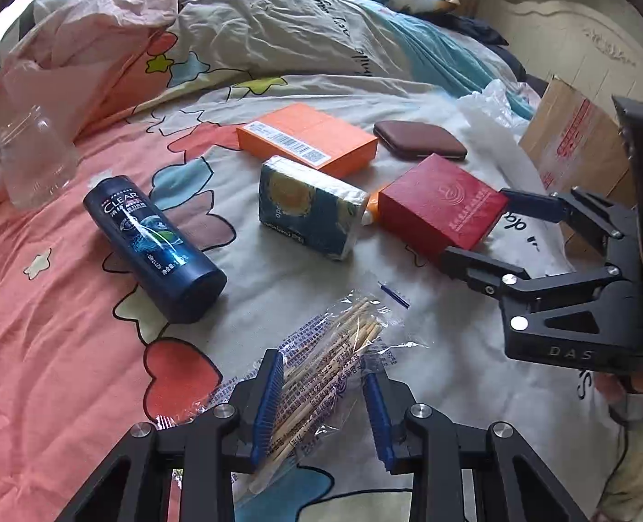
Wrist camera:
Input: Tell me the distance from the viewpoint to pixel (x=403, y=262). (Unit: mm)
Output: roughly 182mm
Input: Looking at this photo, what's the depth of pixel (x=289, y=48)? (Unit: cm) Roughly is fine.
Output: roughly 32cm
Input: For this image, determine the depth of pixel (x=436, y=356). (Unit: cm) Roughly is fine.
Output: roughly 15cm
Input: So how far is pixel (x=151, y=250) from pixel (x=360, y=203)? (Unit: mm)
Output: roughly 115mm
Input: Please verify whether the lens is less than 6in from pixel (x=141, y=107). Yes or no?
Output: no
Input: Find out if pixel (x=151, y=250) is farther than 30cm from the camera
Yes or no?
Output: no
